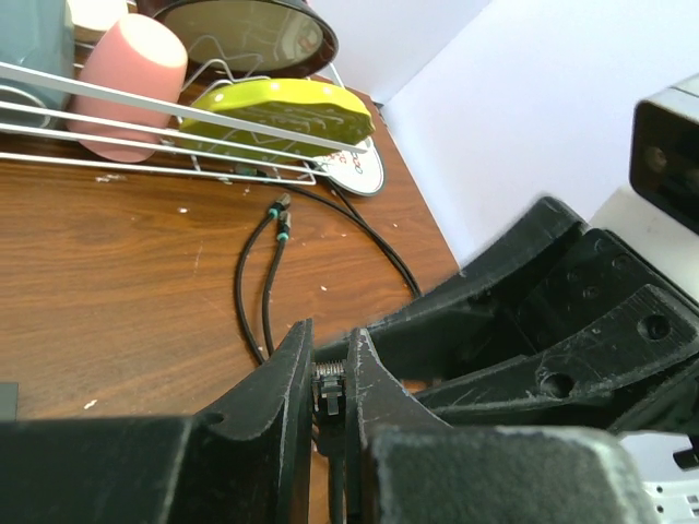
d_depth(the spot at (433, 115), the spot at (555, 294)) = 73 cm.
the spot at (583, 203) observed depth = 72 cm.
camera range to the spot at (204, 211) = 45 cm.
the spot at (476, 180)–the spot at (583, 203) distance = 20 cm.
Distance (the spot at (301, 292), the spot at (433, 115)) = 58 cm.
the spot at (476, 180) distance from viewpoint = 84 cm.
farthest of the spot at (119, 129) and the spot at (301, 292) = The spot at (301, 292).
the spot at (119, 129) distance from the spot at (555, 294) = 35 cm.
